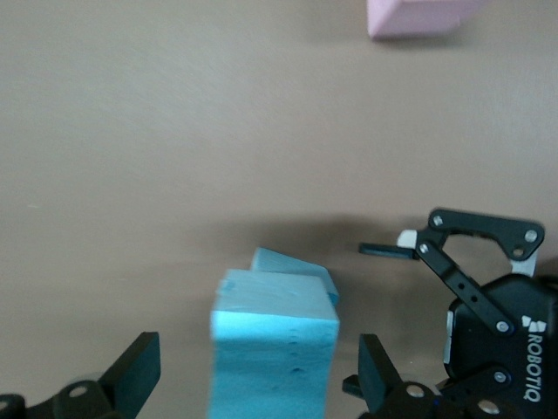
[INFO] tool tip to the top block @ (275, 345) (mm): 19
